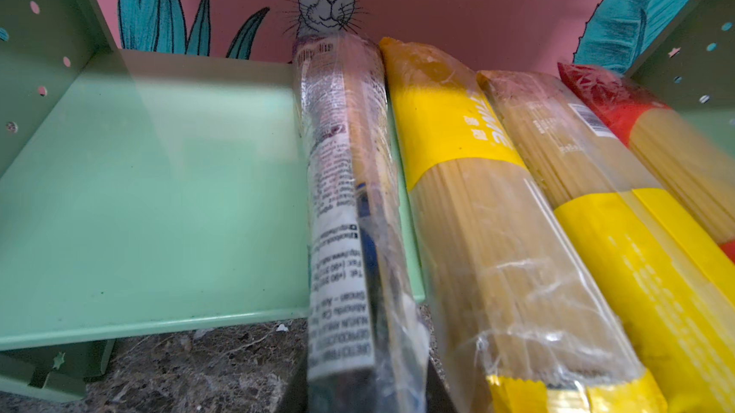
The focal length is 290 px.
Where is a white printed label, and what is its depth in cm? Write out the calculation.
Pixel: (597, 127)
Opposite edges: (575, 103), (607, 136)
Span in the image = √((607 - 575)² + (136 - 103)²) = 46 px
Physical span ≈ 3.3 cm
Depth = focal length · physical span / span in the image = 290 · 3.3 / 46 = 20.8 cm
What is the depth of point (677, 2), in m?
0.380
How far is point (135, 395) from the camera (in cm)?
19.9
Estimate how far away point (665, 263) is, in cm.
14.2
